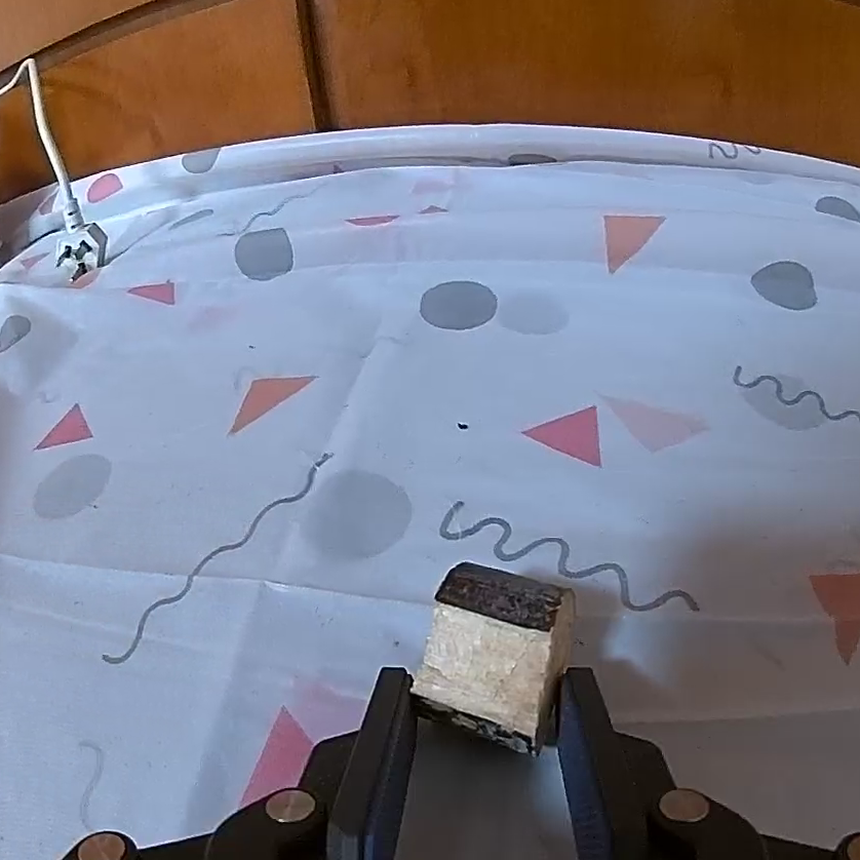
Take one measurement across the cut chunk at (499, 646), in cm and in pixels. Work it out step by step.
Physical span: about 3.1 cm
Opposite edges: (477, 732), (519, 575)
Span in pixels = sqrt((519 - 477)^2 + (732 - 575)^2) = 163 px
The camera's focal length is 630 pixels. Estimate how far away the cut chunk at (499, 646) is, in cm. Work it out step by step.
Distance = focal length * physical span / span in pixels = 630 * 3.1 / 163 = 12.0 cm
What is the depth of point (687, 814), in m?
0.08
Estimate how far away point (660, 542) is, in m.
0.16
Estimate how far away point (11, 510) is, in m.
0.17
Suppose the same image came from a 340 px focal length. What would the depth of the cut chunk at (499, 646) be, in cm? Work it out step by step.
Distance = focal length * physical span / span in pixels = 340 * 3.1 / 163 = 6.5 cm
